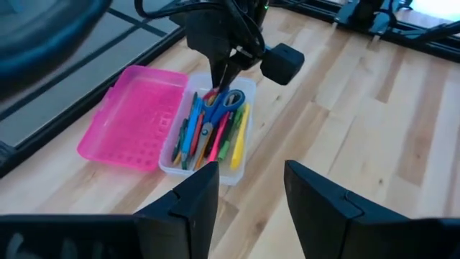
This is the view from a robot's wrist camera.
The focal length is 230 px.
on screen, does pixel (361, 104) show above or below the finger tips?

Above.

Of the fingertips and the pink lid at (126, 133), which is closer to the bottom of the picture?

The fingertips.

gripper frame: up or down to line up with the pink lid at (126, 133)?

Down.

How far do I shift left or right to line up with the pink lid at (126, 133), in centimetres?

Left 20.3 cm.

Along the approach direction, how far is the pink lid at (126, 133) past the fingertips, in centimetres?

30.2 cm.

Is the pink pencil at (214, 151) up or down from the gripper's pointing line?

Down.

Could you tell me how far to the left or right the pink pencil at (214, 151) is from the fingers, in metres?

Left 0.040 m.

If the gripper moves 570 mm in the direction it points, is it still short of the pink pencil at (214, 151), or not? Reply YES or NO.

NO.

